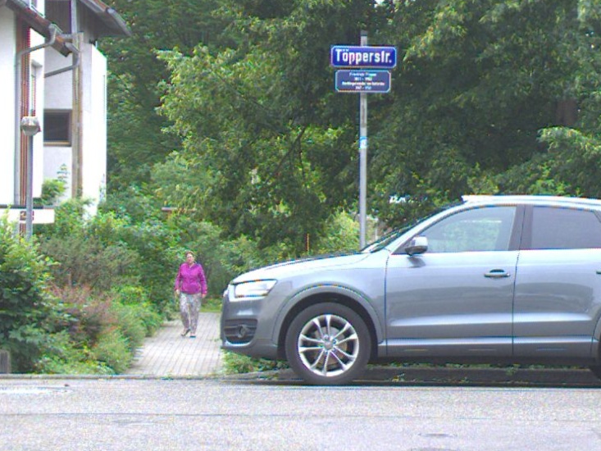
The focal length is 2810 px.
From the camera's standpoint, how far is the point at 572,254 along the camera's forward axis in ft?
75.1

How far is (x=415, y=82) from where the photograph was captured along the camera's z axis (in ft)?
82.5

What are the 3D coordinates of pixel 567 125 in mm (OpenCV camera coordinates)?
(2952, -1102, 30970)

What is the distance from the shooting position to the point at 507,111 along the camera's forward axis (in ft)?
87.9

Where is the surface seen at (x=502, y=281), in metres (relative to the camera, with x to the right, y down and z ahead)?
(1.63, 0.45, 22.77)

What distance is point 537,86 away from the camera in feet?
87.2

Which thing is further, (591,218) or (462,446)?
(591,218)

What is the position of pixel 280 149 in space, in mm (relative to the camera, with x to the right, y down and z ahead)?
(-226, -860, 31986)

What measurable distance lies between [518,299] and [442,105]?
248 inches

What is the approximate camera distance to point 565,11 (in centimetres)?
2703

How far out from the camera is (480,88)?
2862 centimetres

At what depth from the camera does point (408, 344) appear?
22.7 meters

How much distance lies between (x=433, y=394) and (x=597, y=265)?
1916 mm

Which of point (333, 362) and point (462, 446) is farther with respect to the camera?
point (333, 362)

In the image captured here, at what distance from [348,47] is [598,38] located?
3439 mm

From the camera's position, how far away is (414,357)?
74.8ft

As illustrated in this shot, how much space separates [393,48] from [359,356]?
12.1 ft

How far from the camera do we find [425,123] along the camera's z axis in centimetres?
2866

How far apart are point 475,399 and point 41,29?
4025cm

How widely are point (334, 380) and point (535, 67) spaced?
4889mm
